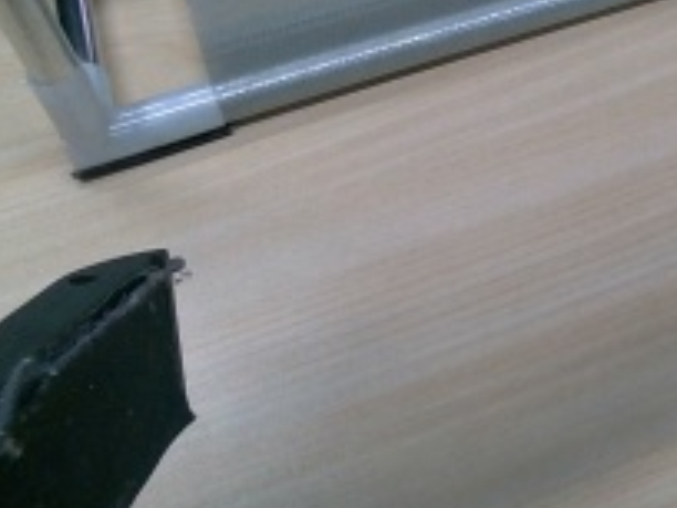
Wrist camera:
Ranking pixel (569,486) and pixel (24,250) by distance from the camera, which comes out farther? pixel (24,250)
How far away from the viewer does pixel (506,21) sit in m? 0.179
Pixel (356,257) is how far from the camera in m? 0.157
